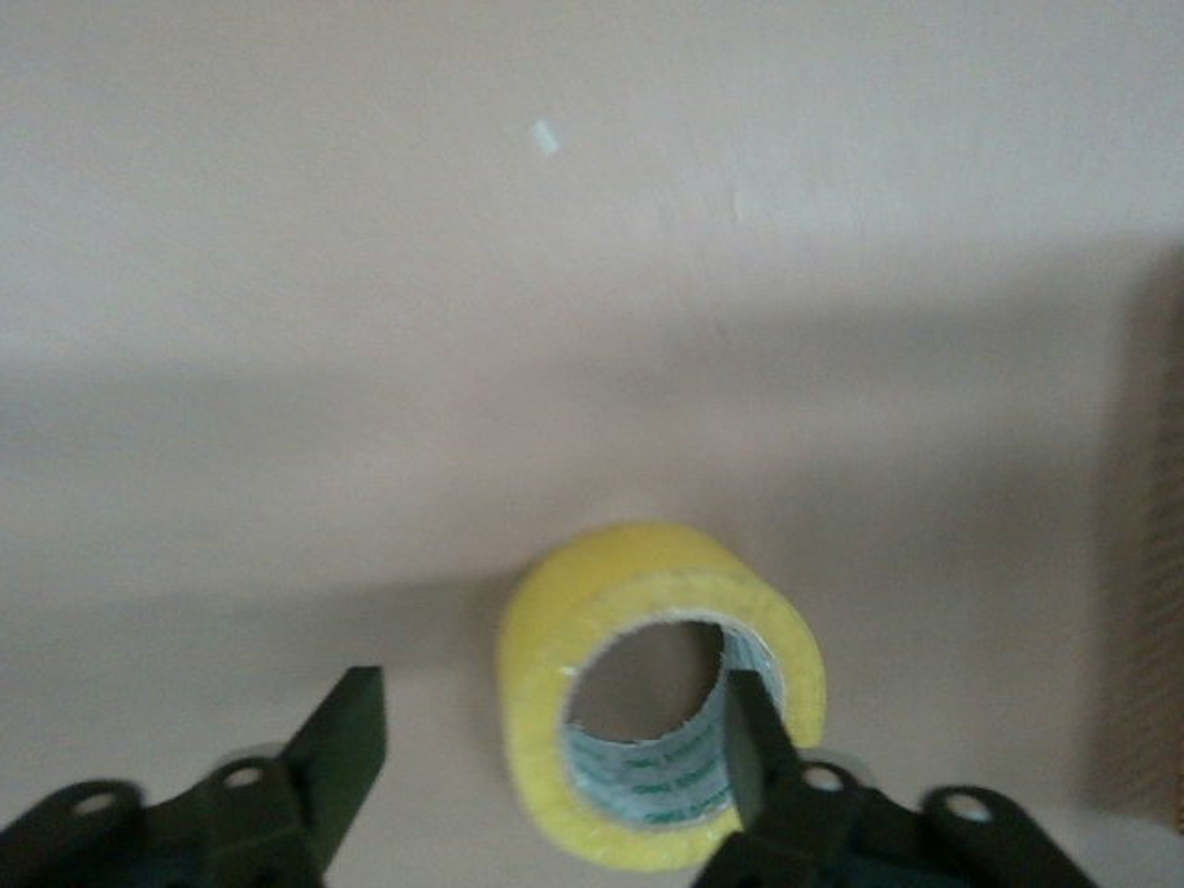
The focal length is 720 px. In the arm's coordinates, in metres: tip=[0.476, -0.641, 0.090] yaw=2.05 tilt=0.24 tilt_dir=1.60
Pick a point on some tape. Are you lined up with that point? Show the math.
Tape: at (639, 613)
Going straight down, the gripper lands at: (513, 591)
Offset right in the image ≈ 0.033 m
Offset up in the image ≈ 0.004 m
Image right, in the arm's axes = (cos(yaw), sin(yaw)) = (cos(2.05), sin(2.05)) = (-0.461, 0.887)
Image up, in the arm's axes = (-sin(yaw), cos(yaw)) = (-0.887, -0.461)
Move = offset right × image right + offset up × image up = 0.033 × (-0.461, 0.887) + 0.004 × (-0.887, -0.461) = (-0.019, 0.027) m
Goal = tip + move = (0.476, -0.641) + (-0.019, 0.027) = (0.457, -0.614) m
Distance to move = √((-0.019)² + 0.027²) = 0.033 m
Lined up (within 0.02 m)? 0.033 ≥ 0.02, so no
